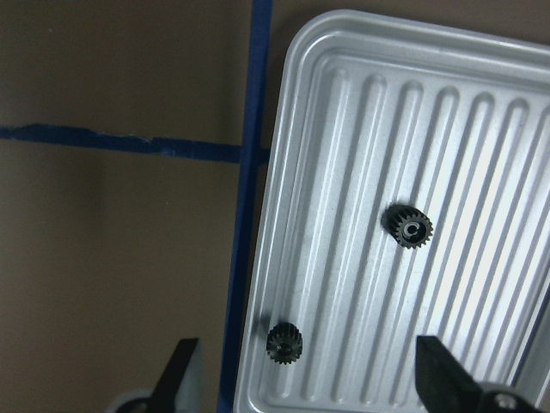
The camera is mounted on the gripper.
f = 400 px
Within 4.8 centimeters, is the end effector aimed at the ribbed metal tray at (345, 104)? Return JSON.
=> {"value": false}
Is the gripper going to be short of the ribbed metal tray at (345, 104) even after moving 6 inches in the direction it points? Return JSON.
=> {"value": false}
